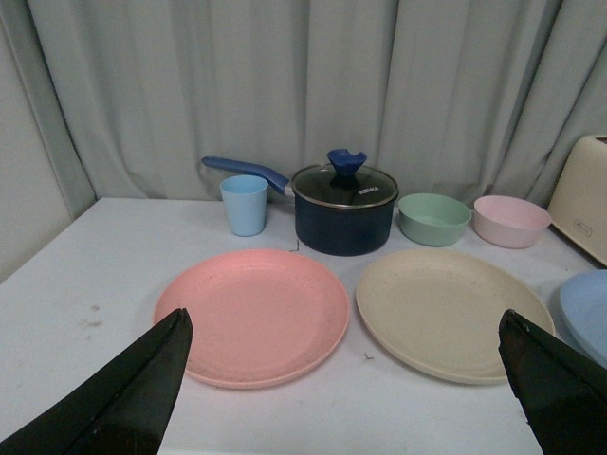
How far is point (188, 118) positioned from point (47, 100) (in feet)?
0.707

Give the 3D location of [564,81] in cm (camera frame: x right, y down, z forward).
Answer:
(39.8, -23.2, 57.0)

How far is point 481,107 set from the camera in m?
0.612

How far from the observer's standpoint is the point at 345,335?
441 mm

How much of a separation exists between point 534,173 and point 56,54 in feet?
2.662

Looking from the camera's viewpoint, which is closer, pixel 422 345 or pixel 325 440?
pixel 325 440

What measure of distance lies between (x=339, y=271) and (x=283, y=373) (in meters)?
0.202

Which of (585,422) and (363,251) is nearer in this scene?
(585,422)

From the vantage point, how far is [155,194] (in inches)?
28.60

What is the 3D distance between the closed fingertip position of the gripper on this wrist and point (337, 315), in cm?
35.4

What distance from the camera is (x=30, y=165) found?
56.8cm

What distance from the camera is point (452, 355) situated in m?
0.411

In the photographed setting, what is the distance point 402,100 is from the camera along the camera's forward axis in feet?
1.938

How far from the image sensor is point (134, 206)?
2.343ft

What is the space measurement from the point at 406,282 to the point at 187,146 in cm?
42.3

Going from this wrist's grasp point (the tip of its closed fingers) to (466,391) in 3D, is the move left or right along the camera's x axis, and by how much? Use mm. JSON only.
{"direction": "right", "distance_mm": 155}

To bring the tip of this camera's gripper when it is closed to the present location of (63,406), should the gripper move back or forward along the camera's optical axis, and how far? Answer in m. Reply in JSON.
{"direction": "back", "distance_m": 0.036}

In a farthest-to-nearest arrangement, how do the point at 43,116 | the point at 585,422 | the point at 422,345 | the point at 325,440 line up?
the point at 43,116 → the point at 422,345 → the point at 325,440 → the point at 585,422

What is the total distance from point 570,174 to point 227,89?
22.75 inches

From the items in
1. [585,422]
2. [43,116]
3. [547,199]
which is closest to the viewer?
[585,422]

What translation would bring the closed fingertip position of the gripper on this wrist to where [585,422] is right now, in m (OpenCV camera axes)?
(0.046, 0.015, -0.029)

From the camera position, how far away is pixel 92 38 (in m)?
0.557

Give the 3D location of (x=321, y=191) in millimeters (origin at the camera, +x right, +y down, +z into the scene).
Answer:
(28, -63, 569)

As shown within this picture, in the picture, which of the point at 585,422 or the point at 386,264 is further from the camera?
the point at 386,264

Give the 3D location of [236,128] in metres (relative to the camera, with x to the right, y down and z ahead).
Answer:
(-0.110, -0.173, 0.626)

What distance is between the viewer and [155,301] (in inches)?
19.22

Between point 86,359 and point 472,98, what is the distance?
649mm
